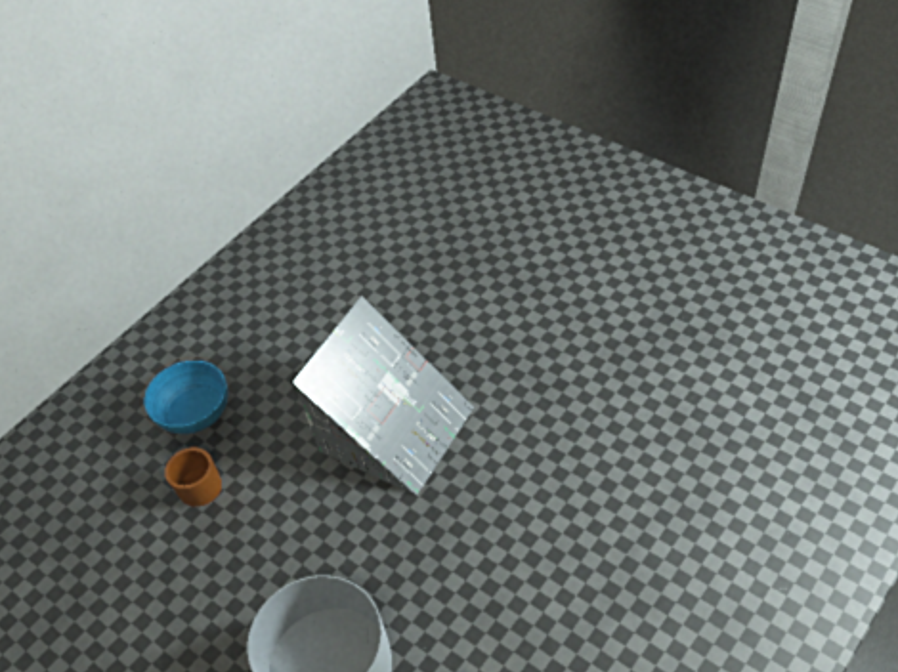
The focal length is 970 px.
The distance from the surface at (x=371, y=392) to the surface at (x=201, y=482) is 20.1 centimeters.
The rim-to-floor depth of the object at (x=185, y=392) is 3.2 centimeters.
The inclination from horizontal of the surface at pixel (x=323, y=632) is 0°.
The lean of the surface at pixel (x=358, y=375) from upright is 45°.
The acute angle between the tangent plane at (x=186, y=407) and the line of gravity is 90°.
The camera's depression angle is 50°.
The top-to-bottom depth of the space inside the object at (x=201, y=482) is 3.6 centimeters.
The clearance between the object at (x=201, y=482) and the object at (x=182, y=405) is 3.2 centimeters.
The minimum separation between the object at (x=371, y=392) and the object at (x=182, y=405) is 11.5 centimeters.
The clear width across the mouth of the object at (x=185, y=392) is 8.8 centimeters.
